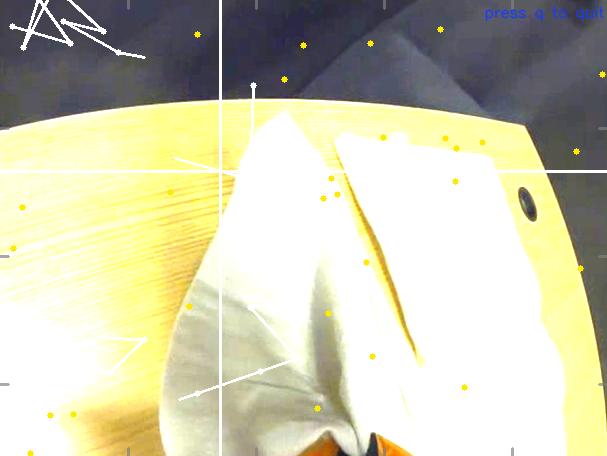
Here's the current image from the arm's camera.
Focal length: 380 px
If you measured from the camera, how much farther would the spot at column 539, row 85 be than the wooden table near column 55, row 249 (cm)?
30.4 centimeters
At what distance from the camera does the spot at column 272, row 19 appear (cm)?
48.8 centimeters
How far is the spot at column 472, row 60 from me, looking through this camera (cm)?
52.6 centimeters
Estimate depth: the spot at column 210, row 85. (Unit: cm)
62.1 centimeters
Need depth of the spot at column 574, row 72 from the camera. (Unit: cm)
42.6 centimeters
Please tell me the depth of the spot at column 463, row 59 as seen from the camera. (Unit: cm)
53.1 centimeters
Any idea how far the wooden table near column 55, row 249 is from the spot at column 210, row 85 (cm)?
52.9 centimeters
